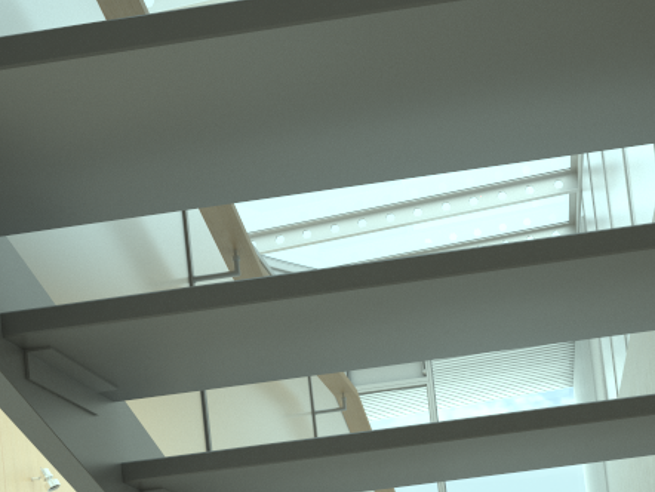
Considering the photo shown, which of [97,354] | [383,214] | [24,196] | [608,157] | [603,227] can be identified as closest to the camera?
[24,196]

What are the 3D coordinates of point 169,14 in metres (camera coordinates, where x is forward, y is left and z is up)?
(1.59, 0.17, 0.25)

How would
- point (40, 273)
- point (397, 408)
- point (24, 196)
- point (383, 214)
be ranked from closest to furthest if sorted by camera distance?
1. point (24, 196)
2. point (40, 273)
3. point (383, 214)
4. point (397, 408)

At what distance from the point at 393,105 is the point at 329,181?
0.82 ft

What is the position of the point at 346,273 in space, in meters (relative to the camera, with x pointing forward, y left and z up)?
(1.98, -0.03, -0.04)

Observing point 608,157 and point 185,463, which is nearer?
point 185,463

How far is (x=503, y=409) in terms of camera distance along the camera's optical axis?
14745mm

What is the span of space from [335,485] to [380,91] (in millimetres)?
1205

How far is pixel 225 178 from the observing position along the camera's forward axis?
6.40 ft

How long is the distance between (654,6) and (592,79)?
0.18 metres

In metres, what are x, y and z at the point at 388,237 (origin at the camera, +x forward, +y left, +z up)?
(14.86, -0.70, 0.07)

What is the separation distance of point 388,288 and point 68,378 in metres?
0.64

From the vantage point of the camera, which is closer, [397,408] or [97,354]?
[97,354]

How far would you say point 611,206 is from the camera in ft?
32.0

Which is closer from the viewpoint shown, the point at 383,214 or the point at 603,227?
the point at 603,227

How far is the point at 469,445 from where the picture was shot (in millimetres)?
2412

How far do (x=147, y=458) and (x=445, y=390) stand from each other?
12504mm

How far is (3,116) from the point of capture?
1.72m

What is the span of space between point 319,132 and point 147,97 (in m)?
0.25

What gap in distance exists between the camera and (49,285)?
2351 mm

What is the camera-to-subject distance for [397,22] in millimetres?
1575

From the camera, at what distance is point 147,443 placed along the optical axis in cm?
264
